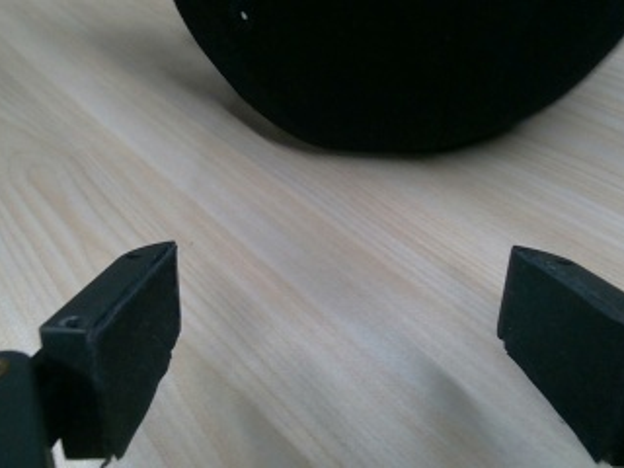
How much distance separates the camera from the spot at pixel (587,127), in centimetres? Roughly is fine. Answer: I'd say 18 centimetres.
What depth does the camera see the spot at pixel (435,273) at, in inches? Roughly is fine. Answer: I'd estimate 5 inches.
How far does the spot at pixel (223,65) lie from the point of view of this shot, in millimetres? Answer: 156 millimetres from the camera.
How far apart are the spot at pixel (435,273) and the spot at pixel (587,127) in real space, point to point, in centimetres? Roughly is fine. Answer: roughly 11 centimetres
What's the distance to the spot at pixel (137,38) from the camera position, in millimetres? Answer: About 241 millimetres.
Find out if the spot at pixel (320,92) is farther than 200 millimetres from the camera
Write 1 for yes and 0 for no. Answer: 0
